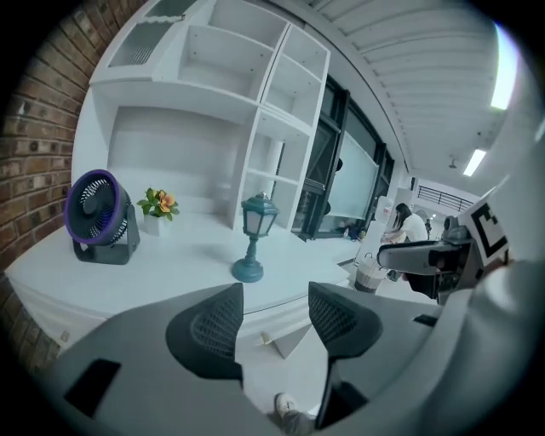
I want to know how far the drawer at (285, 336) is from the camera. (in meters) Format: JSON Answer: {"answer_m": 0.263}
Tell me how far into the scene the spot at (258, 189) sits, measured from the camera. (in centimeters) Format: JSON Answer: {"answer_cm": 85.2}
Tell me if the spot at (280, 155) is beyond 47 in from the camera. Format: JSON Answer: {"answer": false}
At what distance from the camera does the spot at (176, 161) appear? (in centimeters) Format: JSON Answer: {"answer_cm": 55.8}
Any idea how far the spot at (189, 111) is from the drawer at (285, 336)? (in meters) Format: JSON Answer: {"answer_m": 1.031}
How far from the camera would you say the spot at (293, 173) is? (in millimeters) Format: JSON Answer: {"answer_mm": 629}
